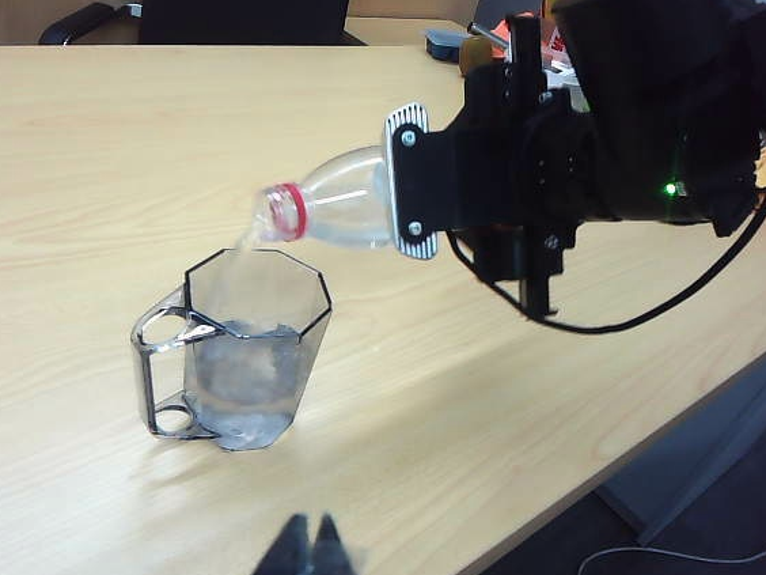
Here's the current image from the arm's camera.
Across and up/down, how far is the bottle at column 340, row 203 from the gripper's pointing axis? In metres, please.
Left by 0.01m, then down by 0.04m
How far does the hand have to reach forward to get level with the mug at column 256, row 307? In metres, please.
0.26m
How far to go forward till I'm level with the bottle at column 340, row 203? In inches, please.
10in
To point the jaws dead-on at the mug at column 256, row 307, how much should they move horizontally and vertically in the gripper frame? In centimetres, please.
Left by 6cm, then down by 11cm
